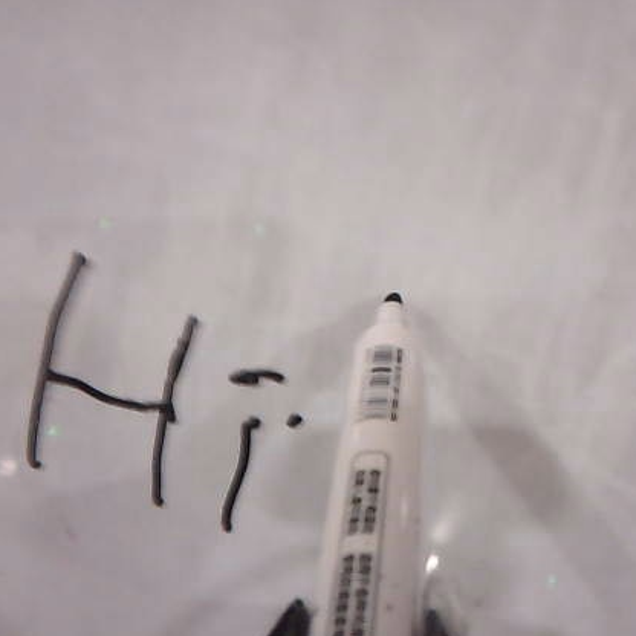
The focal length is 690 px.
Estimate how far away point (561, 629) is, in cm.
21.4
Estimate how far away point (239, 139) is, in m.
0.186
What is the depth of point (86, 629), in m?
0.247
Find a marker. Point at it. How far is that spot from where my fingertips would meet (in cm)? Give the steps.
Where the fingertips would meet: pixel (355, 630), depth ≈ 9.6 cm
Marker: pixel (367, 517), depth ≈ 10.7 cm
Ahead = object depth - fingertip depth = 10.7 - 9.6 = 1.1 cm
Right of the fingertips ≈ 0.1 cm
Down from the fingertips ≈ -1.3 cm
Distance = √(ahead² + right² + down²) = √(1.1² + 0.1² + (-1.3)²) = 1.7 cm
